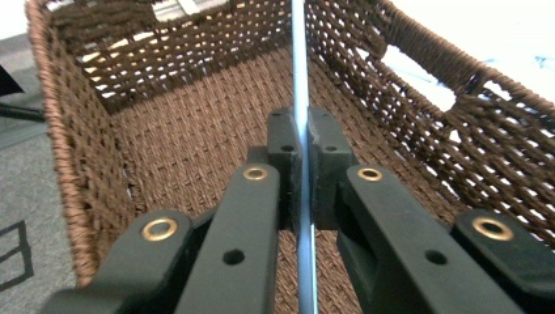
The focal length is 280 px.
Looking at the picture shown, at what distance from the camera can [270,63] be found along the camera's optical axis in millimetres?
348

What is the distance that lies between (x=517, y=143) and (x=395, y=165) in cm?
9.6

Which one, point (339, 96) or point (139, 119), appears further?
point (339, 96)

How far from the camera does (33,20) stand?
0.201 m

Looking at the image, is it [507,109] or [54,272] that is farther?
[54,272]

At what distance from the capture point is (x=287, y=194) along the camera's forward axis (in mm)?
89

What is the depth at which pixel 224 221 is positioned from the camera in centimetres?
6.2

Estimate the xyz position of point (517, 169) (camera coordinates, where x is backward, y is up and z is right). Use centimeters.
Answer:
(-19.6, -0.9, 16.9)

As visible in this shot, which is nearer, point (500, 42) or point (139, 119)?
point (139, 119)

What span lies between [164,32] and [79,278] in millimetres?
252

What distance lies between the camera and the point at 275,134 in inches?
3.86

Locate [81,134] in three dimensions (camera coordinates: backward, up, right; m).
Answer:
(-0.182, 0.015, -0.126)

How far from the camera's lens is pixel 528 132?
0.184m

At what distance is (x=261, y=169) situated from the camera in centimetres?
8.2

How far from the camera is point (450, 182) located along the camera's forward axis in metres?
0.248

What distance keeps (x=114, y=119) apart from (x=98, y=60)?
0.196 feet

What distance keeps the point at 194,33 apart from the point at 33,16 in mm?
138

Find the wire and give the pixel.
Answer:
(300, 79)
